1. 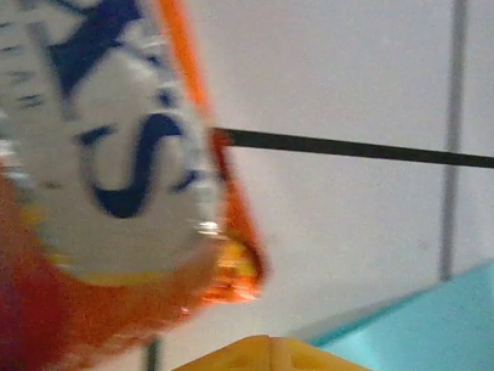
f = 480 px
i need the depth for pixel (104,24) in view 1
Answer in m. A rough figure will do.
~0.07 metres
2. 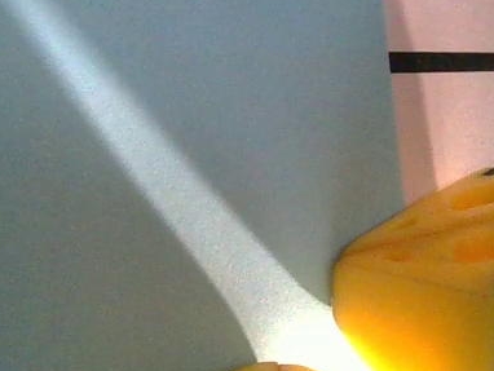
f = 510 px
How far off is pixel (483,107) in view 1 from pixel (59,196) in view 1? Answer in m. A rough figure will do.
~0.15 metres
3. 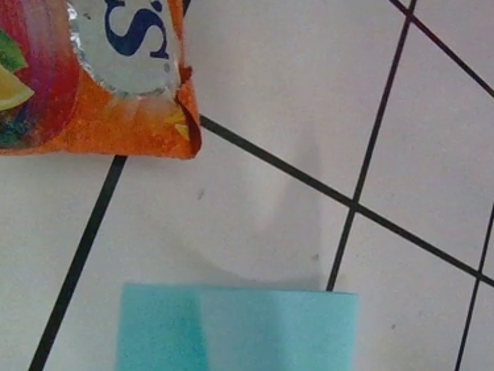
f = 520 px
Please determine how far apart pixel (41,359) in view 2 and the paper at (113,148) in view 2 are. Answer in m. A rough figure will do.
~0.03 metres
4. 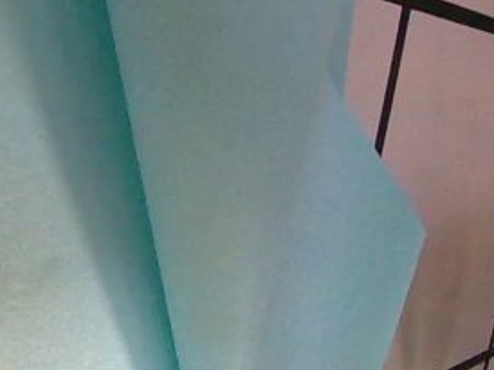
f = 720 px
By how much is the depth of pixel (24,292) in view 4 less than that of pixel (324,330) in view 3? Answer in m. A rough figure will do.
0.12 metres
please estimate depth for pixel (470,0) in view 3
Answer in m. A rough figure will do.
~0.28 metres
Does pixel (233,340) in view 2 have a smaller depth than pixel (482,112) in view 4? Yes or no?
yes
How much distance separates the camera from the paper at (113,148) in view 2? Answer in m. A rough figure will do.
~0.08 metres
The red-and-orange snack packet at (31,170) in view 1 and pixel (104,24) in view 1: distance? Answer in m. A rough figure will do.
~0.02 metres
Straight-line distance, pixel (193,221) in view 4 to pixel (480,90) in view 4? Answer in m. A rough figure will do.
~0.11 metres
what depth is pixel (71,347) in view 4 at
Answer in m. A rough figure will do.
~0.10 metres
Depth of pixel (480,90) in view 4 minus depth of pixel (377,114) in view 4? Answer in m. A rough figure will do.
~0.04 metres
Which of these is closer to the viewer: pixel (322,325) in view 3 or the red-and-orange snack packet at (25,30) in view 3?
the red-and-orange snack packet at (25,30) in view 3
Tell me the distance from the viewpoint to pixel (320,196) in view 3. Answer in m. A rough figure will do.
~0.22 metres
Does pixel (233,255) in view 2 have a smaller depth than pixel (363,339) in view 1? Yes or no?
yes
